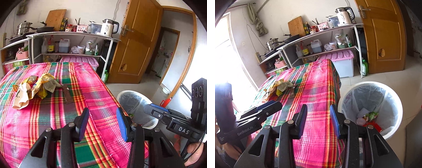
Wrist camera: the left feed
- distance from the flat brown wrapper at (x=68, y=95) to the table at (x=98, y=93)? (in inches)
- 4.2 in
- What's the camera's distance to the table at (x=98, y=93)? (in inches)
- 11.2 in
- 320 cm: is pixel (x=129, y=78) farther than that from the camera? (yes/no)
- no
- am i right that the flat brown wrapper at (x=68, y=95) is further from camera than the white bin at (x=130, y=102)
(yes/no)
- no
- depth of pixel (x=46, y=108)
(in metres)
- 0.177 m
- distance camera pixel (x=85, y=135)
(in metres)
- 0.154 m
